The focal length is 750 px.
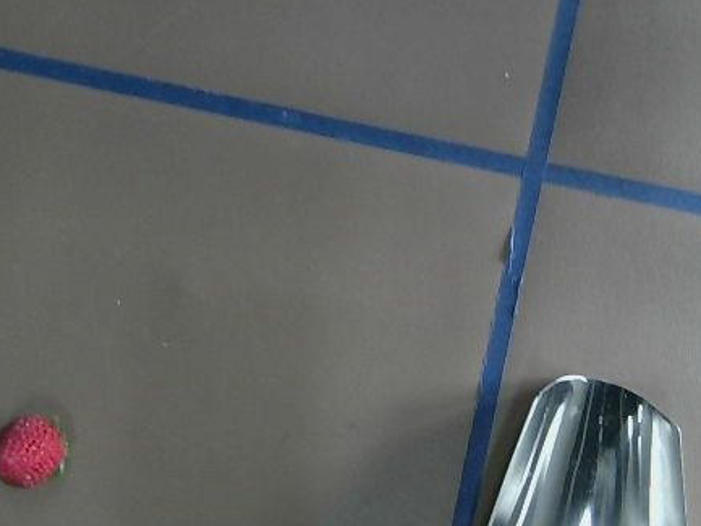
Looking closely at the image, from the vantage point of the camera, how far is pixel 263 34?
368 mm

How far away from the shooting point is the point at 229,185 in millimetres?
367

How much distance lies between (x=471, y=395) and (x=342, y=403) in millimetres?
63

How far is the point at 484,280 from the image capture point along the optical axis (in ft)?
1.178

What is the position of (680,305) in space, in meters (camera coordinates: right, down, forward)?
(0.161, 0.020, 0.353)

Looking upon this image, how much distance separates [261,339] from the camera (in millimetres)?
365

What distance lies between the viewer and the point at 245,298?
0.366 metres

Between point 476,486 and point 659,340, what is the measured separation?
0.375 feet

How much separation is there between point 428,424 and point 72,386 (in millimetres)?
172

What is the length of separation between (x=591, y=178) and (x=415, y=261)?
0.095m

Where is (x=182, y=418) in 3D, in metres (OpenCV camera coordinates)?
(-0.081, 0.075, 0.366)

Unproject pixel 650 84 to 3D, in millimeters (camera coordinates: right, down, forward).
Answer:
(145, -87, 356)

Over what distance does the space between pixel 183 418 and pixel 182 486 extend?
0.108 ft

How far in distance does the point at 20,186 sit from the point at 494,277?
0.759 feet

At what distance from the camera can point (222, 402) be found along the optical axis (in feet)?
1.199

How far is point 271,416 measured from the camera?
0.364m

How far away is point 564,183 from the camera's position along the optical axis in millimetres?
358

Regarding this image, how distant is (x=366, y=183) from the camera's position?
0.364 meters
